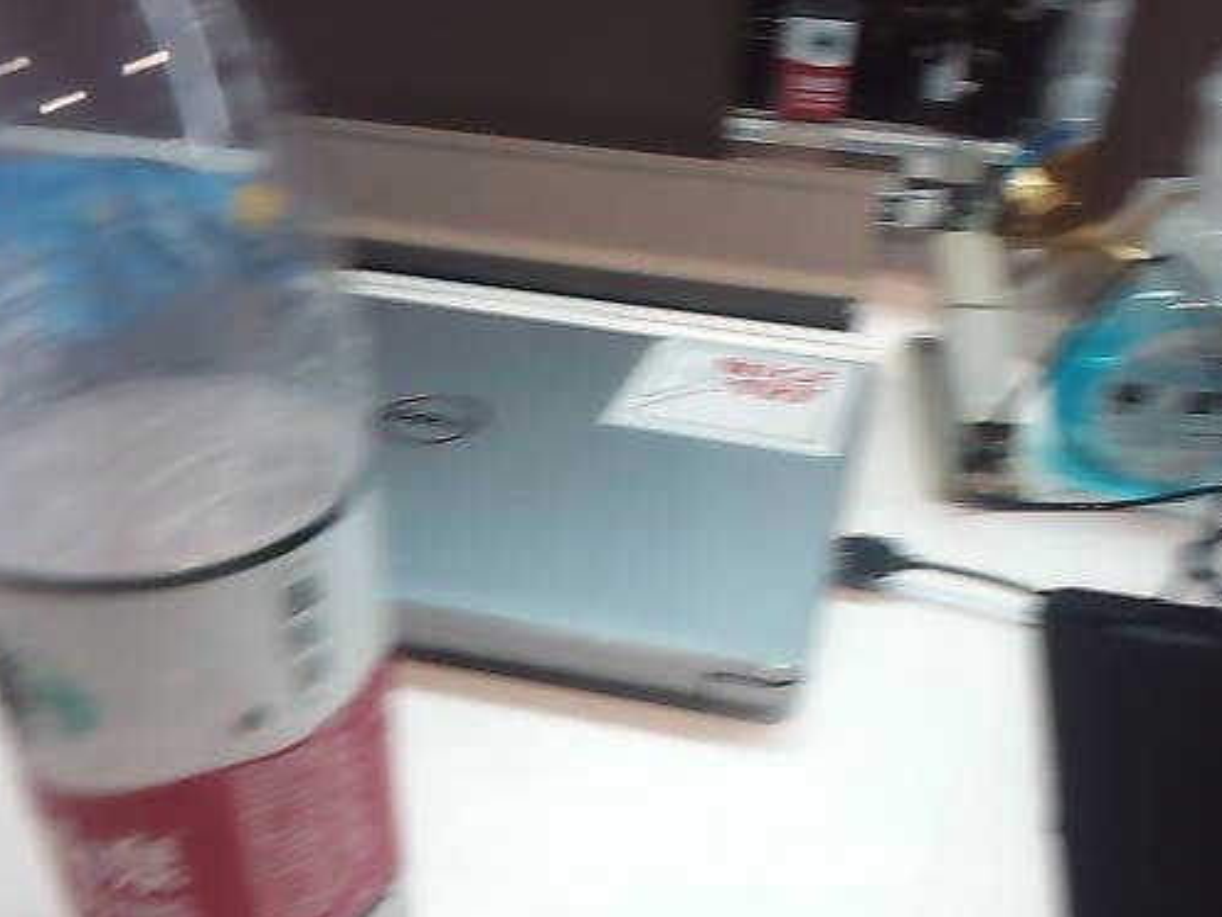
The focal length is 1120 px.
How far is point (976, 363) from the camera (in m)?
0.445
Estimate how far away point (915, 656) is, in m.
0.352
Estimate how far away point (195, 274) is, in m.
0.136
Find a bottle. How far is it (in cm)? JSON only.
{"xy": [141, 484], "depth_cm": 14.4}
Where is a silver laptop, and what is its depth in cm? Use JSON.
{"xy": [619, 476], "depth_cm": 39.2}
